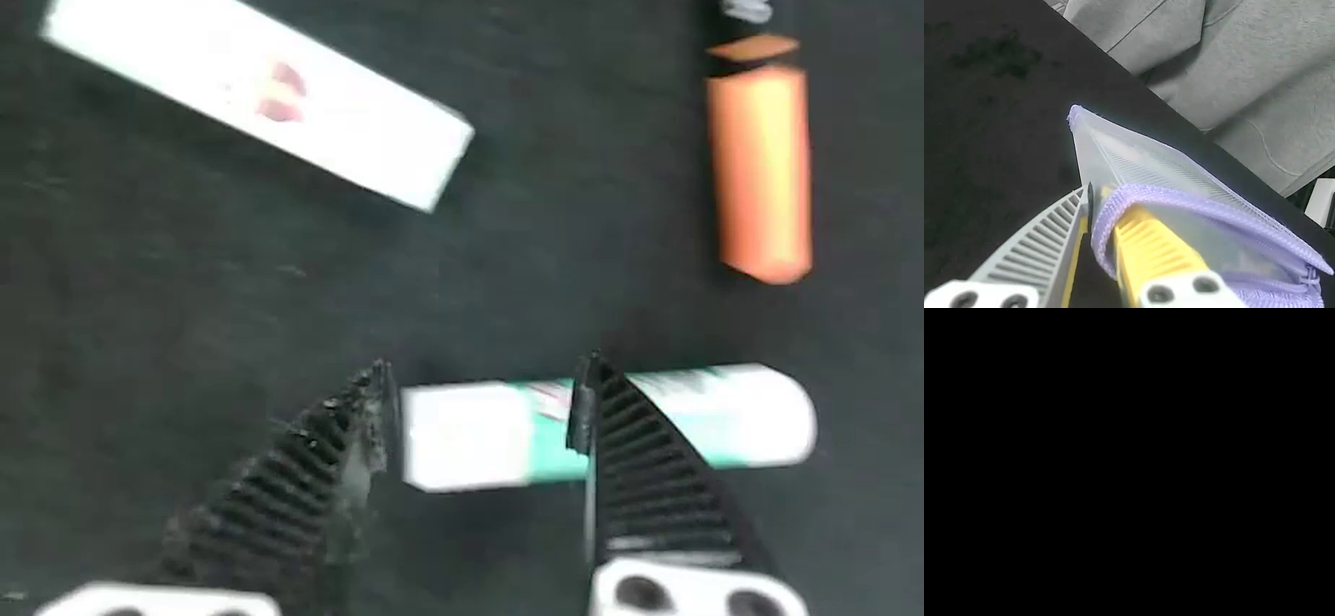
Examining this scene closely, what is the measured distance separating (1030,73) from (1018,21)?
8.9 centimetres

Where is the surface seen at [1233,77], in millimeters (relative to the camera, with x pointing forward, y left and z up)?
(527, -199, 130)

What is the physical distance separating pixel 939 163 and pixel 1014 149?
0.241ft

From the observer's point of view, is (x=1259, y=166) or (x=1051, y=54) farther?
(x=1259, y=166)

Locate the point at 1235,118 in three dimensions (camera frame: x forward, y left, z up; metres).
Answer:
(0.668, -0.257, 0.071)

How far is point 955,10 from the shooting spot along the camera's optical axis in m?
0.381

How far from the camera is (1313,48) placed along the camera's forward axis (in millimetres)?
445

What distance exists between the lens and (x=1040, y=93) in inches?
14.42

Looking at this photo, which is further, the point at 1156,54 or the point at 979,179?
the point at 1156,54

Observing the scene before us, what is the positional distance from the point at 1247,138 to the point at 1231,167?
28.8 centimetres

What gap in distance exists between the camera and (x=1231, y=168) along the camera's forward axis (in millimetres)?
399

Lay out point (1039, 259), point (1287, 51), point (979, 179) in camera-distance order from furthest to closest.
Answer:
point (1287, 51)
point (979, 179)
point (1039, 259)

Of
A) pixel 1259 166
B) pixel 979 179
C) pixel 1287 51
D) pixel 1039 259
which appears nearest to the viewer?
pixel 1039 259

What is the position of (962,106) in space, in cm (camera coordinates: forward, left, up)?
(33.2, 18.2, 4.9)

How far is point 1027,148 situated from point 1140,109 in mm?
157

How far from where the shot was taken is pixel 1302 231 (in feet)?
1.274

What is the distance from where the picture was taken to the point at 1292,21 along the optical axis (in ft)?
1.423

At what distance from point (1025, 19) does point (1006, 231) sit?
28.8 centimetres

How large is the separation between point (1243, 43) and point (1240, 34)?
16 mm

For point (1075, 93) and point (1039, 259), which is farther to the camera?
point (1075, 93)

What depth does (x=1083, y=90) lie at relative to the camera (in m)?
0.386

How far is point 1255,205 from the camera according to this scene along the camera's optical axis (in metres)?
0.385

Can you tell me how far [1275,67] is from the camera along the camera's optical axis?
0.487 metres
